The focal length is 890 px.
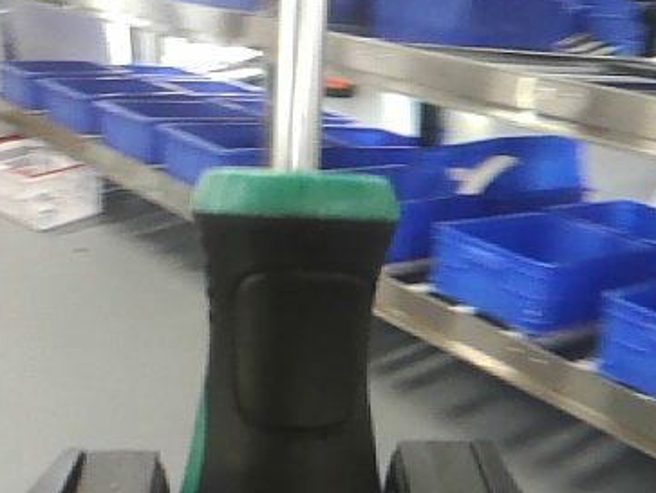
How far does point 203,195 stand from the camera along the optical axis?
0.363 feet

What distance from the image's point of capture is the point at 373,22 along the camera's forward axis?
2.496m

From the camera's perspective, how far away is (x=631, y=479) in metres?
1.998

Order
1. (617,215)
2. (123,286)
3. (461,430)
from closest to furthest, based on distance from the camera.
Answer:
(461,430) → (617,215) → (123,286)

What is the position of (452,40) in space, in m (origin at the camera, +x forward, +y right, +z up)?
(2.269, 0.309, 0.511)

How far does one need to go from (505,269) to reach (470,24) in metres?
0.679

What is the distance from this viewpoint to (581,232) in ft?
7.297

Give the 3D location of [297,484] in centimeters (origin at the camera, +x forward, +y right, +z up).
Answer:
(12.5, -0.4, -3.4)

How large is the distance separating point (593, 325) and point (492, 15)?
83.7 cm

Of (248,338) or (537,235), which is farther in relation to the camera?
(537,235)

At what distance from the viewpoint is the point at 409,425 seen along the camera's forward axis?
7.108 ft

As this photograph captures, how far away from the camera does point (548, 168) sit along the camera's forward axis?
2.542m

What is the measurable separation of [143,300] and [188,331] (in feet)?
0.870

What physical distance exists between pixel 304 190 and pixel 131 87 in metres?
3.439

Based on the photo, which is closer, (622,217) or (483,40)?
(483,40)

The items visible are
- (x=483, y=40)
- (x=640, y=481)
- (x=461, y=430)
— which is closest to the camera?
(x=640, y=481)

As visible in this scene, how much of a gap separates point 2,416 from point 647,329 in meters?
1.486

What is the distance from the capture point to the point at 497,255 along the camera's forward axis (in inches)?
76.15

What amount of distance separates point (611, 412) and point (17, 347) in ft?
5.244

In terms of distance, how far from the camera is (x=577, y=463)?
2.051 meters

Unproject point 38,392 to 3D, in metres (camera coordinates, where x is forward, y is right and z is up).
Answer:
(2.256, -0.743, -0.377)

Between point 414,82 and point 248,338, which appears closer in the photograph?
point 248,338

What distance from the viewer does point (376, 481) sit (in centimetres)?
13.3
